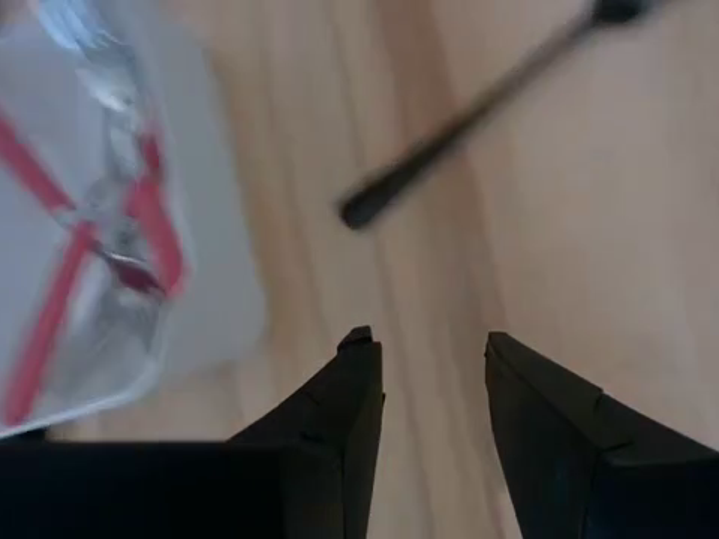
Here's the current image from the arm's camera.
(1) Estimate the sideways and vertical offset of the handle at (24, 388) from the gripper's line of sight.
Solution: 172 mm to the left / 61 mm down
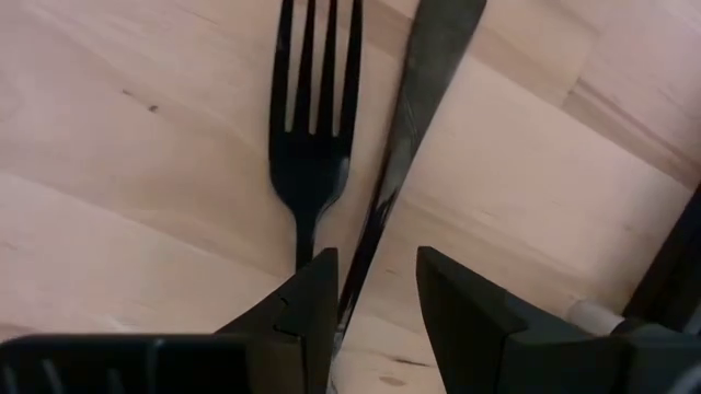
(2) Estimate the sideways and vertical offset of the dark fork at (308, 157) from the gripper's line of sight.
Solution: 22 mm to the left / 30 mm up
